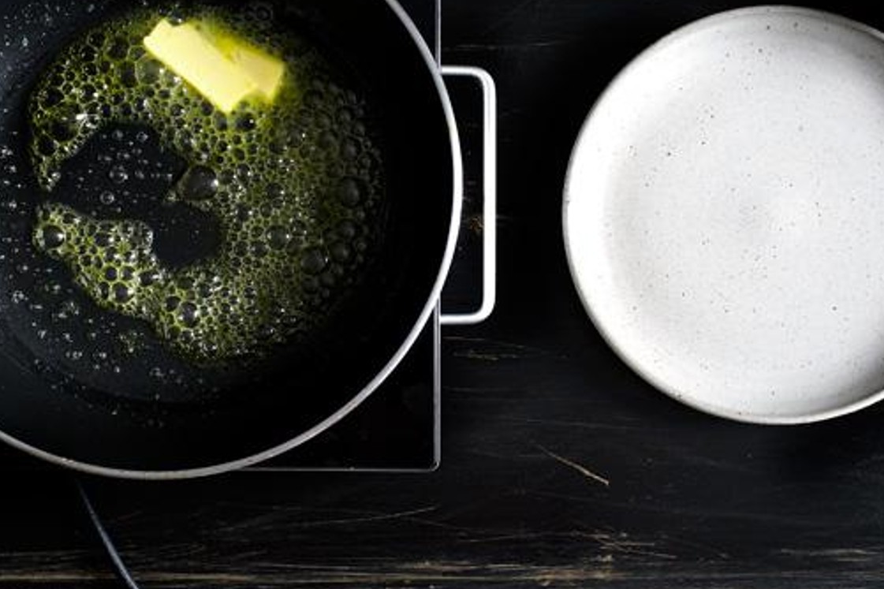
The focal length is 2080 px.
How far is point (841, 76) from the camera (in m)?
1.026
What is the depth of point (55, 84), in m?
0.998
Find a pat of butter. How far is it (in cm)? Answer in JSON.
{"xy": [215, 63], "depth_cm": 99.4}
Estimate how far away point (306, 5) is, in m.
0.986
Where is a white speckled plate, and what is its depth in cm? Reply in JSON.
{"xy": [777, 214], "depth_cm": 102.7}
